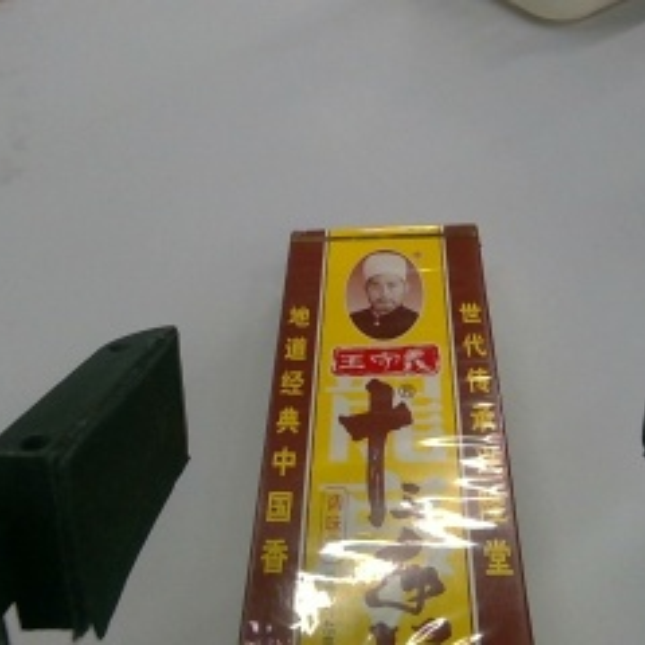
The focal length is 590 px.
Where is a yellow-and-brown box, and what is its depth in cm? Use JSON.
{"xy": [385, 565], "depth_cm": 12.2}
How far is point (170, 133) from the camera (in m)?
0.261
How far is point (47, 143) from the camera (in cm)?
26.4
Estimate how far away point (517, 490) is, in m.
0.153
